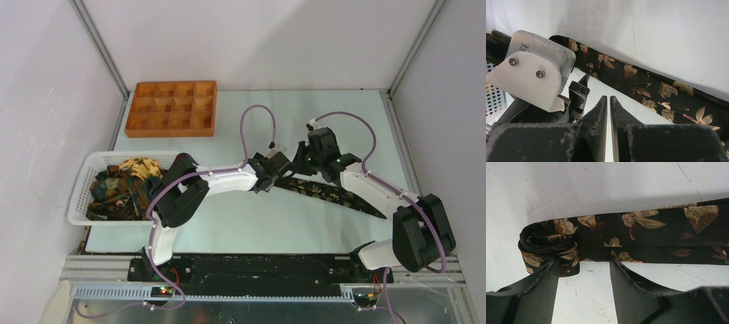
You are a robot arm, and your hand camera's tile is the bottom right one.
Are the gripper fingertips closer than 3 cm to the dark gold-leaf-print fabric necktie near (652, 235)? nope
